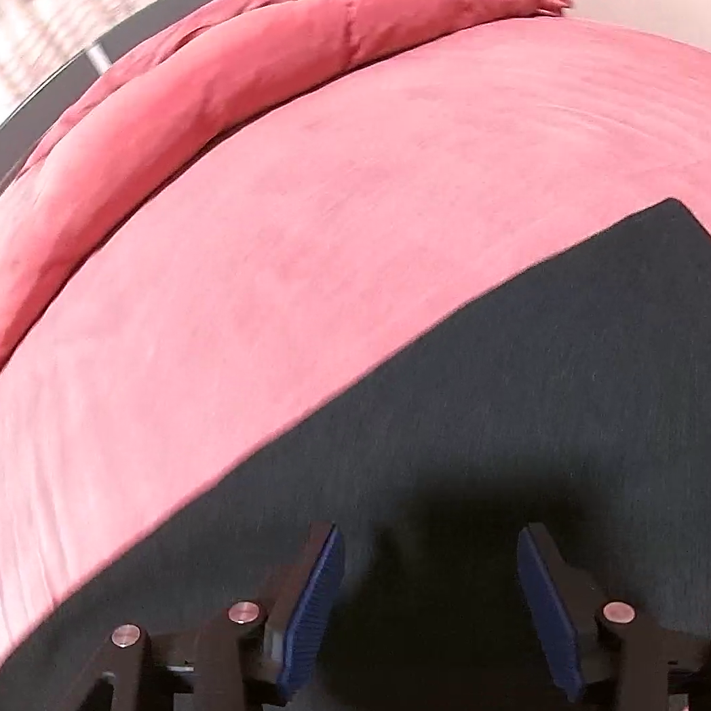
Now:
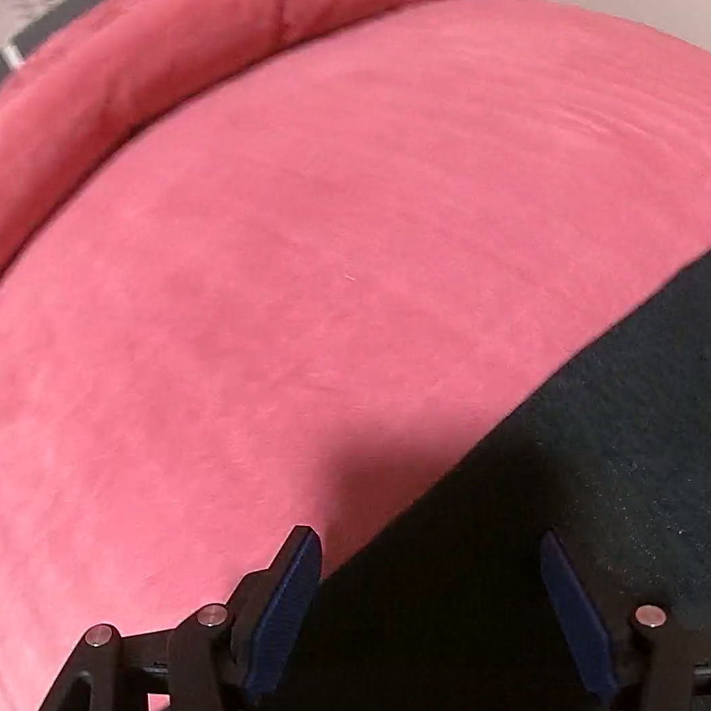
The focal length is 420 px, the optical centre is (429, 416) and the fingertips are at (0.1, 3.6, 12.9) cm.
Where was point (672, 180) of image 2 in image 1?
[649, 162]
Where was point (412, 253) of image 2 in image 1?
[431, 214]
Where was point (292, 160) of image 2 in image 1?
[354, 153]
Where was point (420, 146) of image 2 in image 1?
[450, 143]
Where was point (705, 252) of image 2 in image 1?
[653, 205]
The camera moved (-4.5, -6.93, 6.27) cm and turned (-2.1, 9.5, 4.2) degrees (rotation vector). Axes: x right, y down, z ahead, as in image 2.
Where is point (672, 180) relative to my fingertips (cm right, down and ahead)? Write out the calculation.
In image 1: (649, 162)
Lens distortion: noticeable, but triangulation still works here
Without the rotation = (649, 162) rotated by (2.1, -9.5, -4.2) degrees = (552, 146)
Parallax in x = 552 - 672 = -120 px
Pixels from centre = 552 - 429 = 123 px
Depth = (focal length * move right - pixels from centre * move ahead) / parallax = (420 * (-4.5) - 123 * 6.27) / (-120) = (-1890 - 771.21) / (-120) = -2661.21 / (-120) = 22.2 cm
Right of the camera ~ 17.0 cm
Down from the camera ~ -16.5 cm
From the fingertips = (right, down, depth) - fingertips = (17.0, -16.5, 22.2) - (0.1, 3.6, 12.9) = (16.9, -20.1, 9.3) cm
If I closed now, would that point be between the fingertips? no
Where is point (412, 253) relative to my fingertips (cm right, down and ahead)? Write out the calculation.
In image 1: (431, 214)
Lens distortion: noticeable, but triangulation still works here
Without the rotation = (431, 214) rotated by (2.1, -9.5, -4.2) degrees = (344, 194)
Parallax in x = 344 - 412 = -68 px
Pixels from centre = 344 - 429 = -85 px
Depth = (focal length * move right - pixels from centre * move ahead) / parallax = (420 * (-4.5) - (-85) * 6.27) / (-68) = (-1890 - (-532.95)) / (-68) = -1357.05 / (-68) = 20.0 cm
Right of the camera ~ -0.8 cm
Down from the camera ~ -8.2 cm
From the fingertips = (right, down, depth) - fingertips = (-0.8, -8.2, 20.0) - (0.1, 3.6, 12.9) = (-0.9, -11.8, 7.1) cm
If I closed now, would that point be between the fingertips? no
